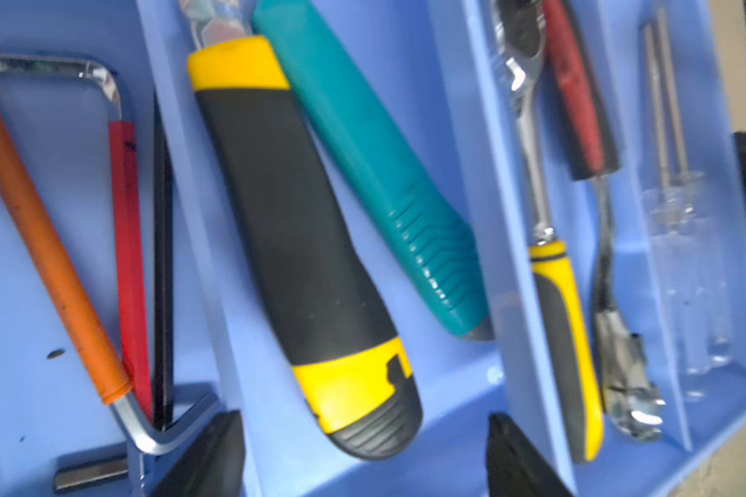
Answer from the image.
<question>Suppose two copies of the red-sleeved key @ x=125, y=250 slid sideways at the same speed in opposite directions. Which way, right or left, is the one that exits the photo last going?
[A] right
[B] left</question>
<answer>[A] right</answer>
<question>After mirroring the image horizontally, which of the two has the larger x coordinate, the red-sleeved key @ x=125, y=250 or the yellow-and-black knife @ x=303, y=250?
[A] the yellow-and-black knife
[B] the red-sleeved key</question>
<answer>[B] the red-sleeved key</answer>
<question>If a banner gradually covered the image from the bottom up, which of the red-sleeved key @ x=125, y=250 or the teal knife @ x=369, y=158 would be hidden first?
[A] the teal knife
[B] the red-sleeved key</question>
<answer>[B] the red-sleeved key</answer>
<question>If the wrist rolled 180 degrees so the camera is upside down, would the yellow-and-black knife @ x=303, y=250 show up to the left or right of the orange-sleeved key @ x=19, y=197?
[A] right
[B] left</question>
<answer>[B] left</answer>
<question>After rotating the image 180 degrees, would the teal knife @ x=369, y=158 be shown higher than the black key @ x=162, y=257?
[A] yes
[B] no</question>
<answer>[B] no</answer>
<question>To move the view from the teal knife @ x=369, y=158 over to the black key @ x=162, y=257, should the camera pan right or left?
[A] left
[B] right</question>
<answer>[A] left</answer>
